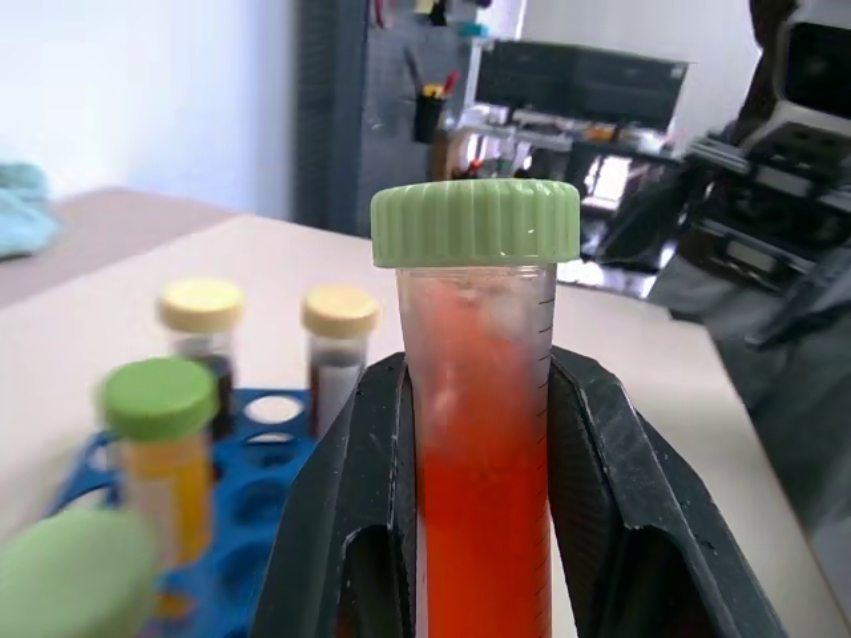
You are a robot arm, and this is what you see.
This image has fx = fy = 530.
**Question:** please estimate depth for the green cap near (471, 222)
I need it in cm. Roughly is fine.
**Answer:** 7

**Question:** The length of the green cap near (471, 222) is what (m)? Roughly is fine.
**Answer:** 0.03

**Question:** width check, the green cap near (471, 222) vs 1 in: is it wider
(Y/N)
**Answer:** N

